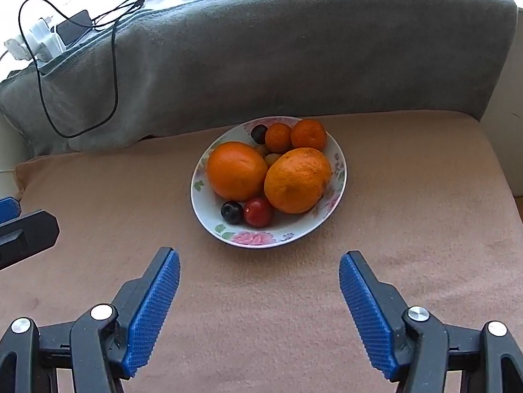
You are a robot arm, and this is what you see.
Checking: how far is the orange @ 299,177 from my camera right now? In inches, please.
10.7
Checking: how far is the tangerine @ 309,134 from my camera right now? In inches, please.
12.7
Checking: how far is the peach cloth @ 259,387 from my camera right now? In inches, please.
8.7
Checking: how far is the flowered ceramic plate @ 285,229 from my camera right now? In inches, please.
11.7
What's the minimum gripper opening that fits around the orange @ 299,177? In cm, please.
7.1
